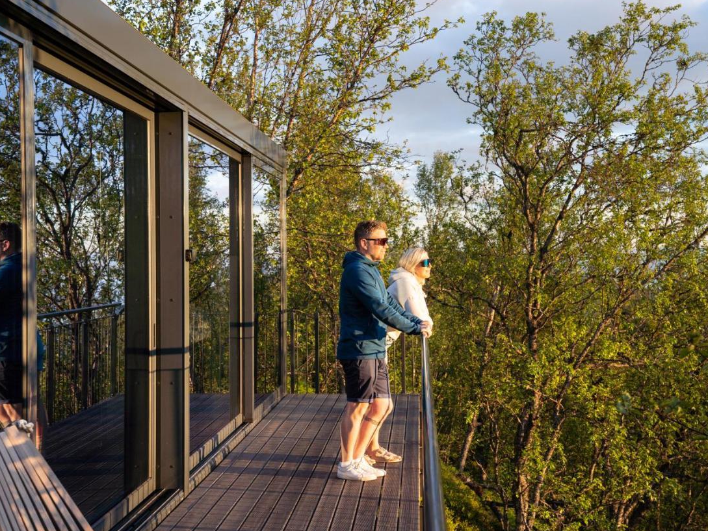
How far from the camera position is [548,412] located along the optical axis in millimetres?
18086

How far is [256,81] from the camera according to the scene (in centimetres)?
1446

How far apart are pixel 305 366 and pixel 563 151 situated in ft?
28.0

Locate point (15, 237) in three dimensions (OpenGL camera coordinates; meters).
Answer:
(-1.42, 0.12, -2.95)

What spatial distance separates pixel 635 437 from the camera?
17.4 meters

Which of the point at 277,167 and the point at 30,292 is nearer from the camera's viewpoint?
the point at 30,292

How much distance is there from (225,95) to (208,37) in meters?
1.20

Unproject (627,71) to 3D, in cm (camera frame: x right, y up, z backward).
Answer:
(656, 466, -1660)

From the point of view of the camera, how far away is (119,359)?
4.12m

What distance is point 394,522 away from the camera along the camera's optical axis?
4048mm

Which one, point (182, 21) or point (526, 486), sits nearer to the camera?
point (182, 21)

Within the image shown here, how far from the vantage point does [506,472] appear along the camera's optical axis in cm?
1690

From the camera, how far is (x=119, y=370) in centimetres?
411

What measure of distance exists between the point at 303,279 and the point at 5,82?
14.5m

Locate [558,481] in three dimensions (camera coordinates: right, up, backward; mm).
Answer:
(4824, -5115, -16304)

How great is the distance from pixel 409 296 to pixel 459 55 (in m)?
13.7

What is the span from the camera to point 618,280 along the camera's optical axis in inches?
646

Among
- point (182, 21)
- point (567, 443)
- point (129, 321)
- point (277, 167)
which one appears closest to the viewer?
point (129, 321)

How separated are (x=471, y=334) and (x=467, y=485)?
16.8ft

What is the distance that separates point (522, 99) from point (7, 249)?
15.7 m

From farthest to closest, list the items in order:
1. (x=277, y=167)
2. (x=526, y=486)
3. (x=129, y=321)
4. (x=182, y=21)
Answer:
(x=526, y=486), (x=182, y=21), (x=277, y=167), (x=129, y=321)

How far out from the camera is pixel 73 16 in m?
3.32

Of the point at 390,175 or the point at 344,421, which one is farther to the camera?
the point at 390,175
